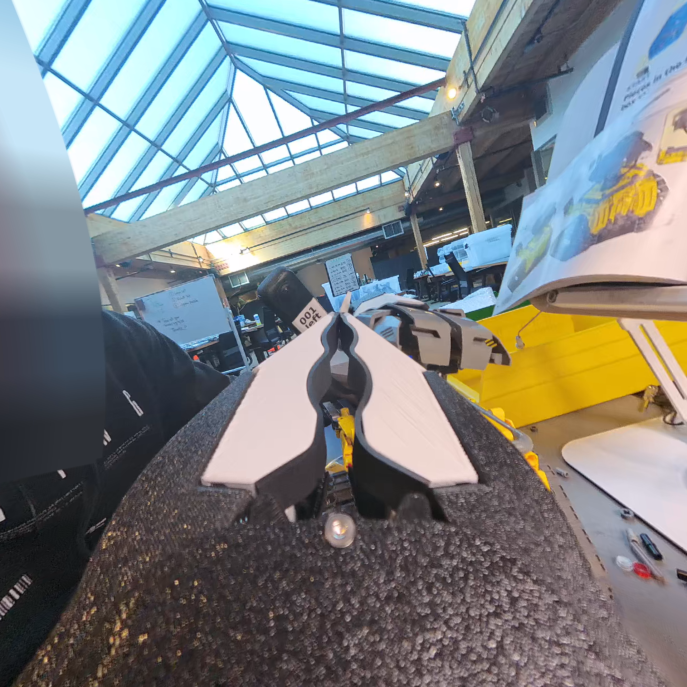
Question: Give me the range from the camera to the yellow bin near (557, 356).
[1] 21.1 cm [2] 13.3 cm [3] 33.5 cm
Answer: [3] 33.5 cm

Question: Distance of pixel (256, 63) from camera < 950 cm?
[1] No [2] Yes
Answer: [2] Yes

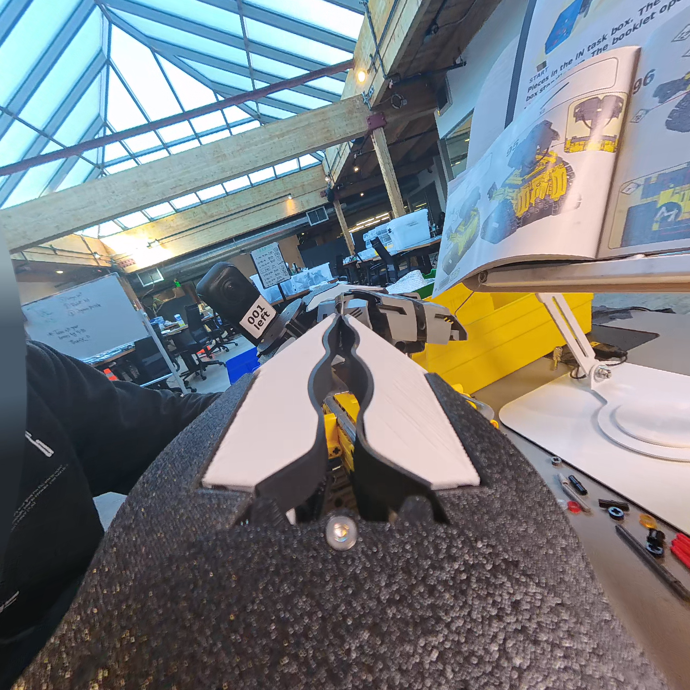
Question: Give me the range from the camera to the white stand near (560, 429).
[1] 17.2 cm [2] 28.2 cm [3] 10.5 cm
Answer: [2] 28.2 cm

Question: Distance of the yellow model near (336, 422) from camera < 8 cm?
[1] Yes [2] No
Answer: [2] No

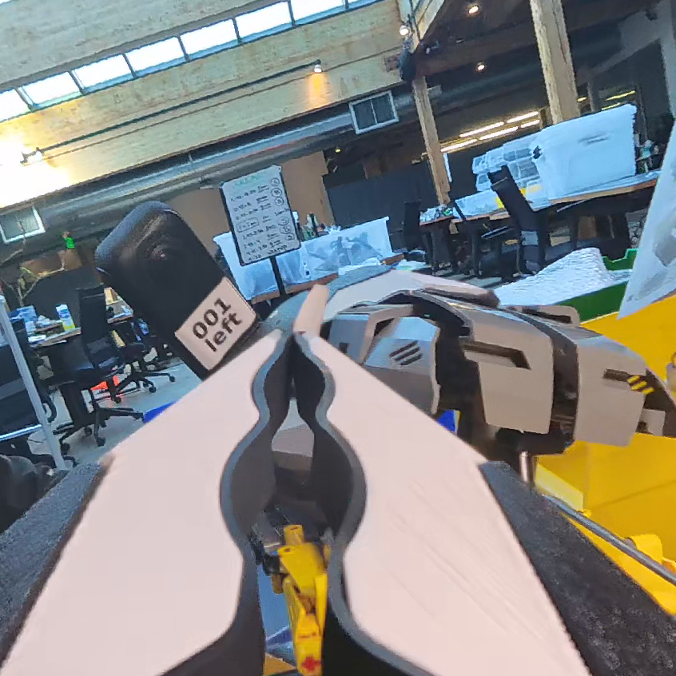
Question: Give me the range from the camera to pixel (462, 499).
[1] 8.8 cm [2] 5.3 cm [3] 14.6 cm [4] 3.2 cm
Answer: [1] 8.8 cm

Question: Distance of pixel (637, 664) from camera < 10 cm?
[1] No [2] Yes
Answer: [2] Yes

